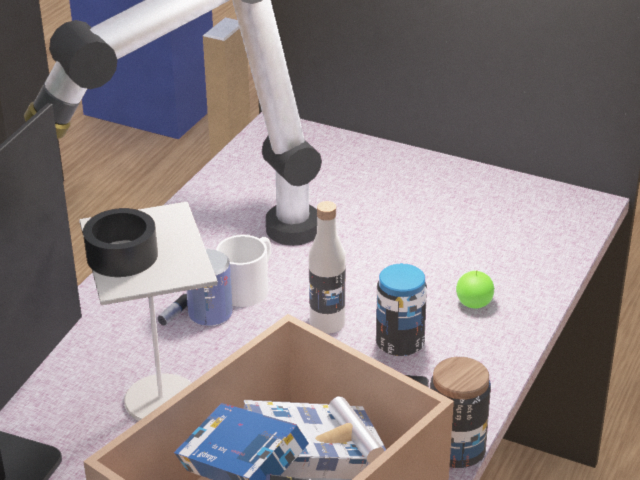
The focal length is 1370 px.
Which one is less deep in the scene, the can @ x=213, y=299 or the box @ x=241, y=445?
the box
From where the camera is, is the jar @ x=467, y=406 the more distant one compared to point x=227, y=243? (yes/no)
no
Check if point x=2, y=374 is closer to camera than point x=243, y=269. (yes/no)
yes
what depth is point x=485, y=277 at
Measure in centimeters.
227 centimeters
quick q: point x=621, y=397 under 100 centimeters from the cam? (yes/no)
no
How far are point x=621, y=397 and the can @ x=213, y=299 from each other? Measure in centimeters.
129 centimeters
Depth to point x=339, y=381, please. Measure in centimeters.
199 centimeters
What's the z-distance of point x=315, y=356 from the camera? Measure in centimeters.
200 centimeters
